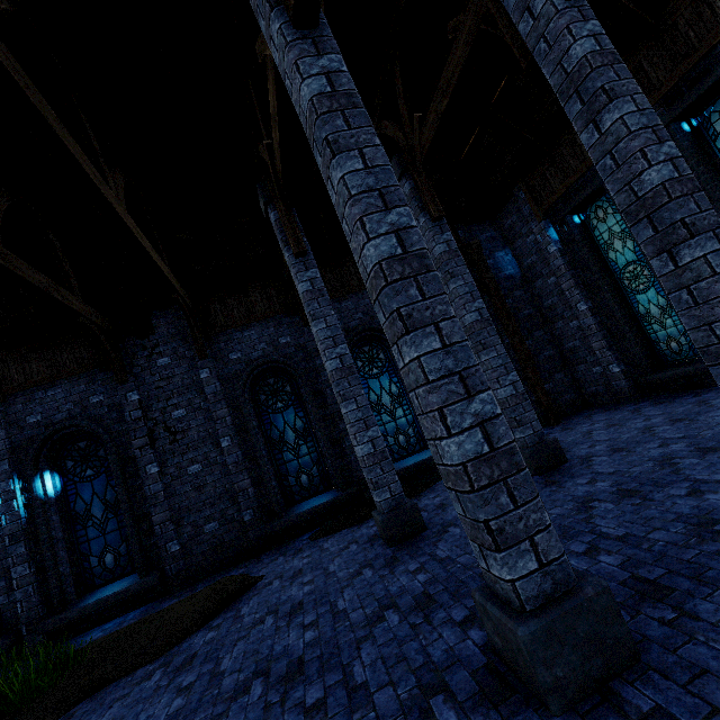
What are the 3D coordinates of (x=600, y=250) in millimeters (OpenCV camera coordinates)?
(6578, -3004, 9859)

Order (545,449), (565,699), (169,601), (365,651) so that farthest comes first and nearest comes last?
(169,601) > (545,449) > (365,651) > (565,699)

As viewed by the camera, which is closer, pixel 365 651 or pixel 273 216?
pixel 365 651

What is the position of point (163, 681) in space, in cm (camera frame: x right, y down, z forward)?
(-245, 400, 449)

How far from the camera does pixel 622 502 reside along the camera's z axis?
4488mm

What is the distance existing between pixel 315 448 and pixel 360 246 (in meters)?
8.11

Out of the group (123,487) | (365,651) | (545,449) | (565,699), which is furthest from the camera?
(123,487)

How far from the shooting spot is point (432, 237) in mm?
7715

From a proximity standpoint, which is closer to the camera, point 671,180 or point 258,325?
point 671,180

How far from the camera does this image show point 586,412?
10.8 metres

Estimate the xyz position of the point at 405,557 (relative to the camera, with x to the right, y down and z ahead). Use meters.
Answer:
(0.68, 2.95, 5.38)

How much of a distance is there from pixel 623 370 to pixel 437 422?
32.6ft

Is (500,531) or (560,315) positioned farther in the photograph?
(560,315)

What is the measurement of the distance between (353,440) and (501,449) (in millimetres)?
4134

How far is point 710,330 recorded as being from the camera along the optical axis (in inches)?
137

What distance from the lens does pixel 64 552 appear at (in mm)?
8430

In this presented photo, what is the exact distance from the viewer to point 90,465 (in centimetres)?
925

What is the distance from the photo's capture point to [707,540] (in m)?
3.21

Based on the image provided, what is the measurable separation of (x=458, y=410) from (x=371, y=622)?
2.95 meters

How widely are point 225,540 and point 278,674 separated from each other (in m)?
5.98

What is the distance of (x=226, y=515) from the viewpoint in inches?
358

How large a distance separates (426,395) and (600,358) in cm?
1004

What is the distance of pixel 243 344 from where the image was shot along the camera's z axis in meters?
10.2
